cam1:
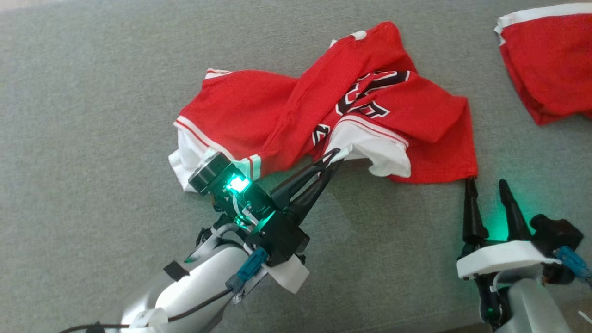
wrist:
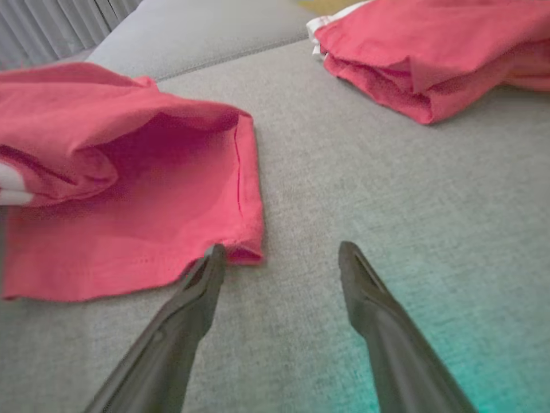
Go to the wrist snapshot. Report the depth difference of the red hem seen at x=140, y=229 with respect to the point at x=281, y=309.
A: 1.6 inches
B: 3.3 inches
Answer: A
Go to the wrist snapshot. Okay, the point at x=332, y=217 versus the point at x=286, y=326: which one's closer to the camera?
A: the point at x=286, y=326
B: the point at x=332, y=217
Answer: A
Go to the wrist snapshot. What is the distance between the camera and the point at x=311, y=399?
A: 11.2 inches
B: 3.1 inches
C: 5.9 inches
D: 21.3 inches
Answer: B
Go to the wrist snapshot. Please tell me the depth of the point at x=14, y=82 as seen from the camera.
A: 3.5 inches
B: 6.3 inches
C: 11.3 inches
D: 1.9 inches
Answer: B
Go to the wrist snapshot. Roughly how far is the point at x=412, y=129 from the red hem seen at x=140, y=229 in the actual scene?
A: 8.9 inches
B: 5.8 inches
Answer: B
